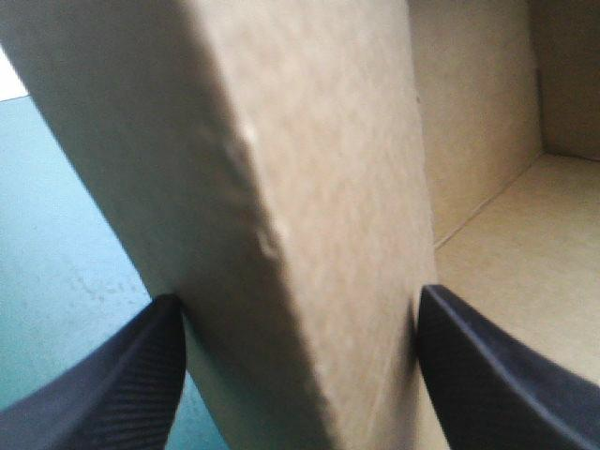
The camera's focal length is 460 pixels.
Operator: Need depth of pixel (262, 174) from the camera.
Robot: That's 6.8cm.
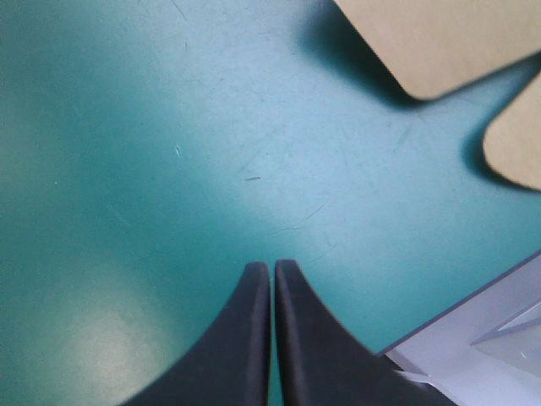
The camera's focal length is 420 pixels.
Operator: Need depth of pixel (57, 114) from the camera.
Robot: That's 26.9cm.
